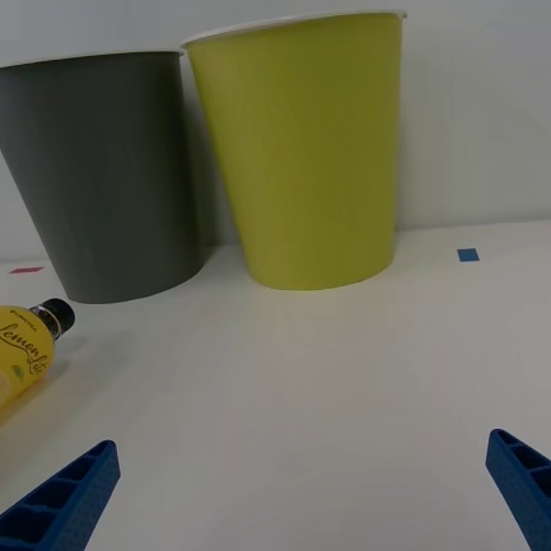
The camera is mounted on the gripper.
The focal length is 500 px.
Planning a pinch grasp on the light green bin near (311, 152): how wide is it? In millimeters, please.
approx. 173 millimeters
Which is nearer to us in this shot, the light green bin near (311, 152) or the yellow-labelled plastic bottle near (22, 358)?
the yellow-labelled plastic bottle
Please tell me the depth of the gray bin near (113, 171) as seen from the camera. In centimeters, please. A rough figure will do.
approx. 46 centimeters
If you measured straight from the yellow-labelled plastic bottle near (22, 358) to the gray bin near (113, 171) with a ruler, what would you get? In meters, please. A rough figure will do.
approx. 0.20 meters
